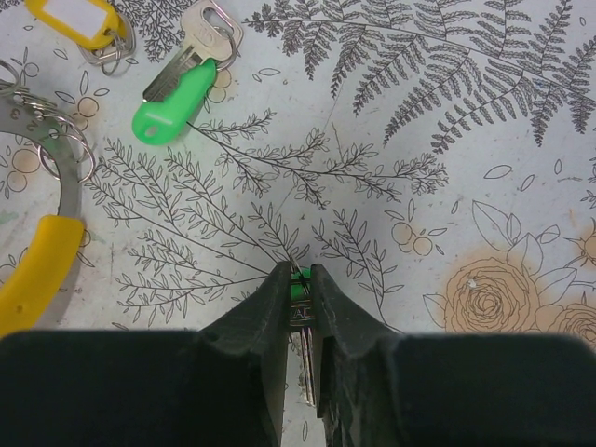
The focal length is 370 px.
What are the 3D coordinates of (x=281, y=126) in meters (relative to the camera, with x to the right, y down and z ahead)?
(-0.009, -0.044, 0.158)

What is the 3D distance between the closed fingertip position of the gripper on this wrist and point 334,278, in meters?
0.016

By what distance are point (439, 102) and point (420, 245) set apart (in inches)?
2.45

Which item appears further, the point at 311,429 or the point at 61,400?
the point at 311,429

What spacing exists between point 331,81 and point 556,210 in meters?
0.111

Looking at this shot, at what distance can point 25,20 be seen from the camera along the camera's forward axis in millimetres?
162

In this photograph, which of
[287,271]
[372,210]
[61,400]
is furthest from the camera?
[372,210]

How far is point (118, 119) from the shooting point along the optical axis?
15.9cm

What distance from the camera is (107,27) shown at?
155mm

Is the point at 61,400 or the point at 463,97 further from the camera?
the point at 463,97

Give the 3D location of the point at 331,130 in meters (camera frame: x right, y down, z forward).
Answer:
(0.013, -0.042, 0.157)

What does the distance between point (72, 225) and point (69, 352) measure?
0.140 m

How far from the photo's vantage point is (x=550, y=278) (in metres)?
0.153

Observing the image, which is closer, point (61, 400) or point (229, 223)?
point (61, 400)

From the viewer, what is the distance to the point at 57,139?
0.519ft

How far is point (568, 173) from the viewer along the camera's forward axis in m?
0.155

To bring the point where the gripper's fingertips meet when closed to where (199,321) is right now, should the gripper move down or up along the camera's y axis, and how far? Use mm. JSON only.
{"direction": "down", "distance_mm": 22}

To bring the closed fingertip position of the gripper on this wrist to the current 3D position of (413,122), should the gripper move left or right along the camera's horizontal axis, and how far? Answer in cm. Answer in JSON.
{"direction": "right", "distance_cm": 4.9}

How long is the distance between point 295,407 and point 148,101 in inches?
5.56

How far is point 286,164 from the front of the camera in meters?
0.157

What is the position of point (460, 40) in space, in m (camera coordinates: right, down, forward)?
(0.070, -0.082, 0.158)

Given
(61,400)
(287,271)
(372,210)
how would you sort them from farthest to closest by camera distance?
(372,210), (287,271), (61,400)

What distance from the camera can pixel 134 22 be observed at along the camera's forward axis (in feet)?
0.528

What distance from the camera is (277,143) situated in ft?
0.517

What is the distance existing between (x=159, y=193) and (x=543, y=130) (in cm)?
16.8

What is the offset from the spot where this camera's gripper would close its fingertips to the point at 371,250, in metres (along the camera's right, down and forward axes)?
(0.030, -0.009, 0.006)
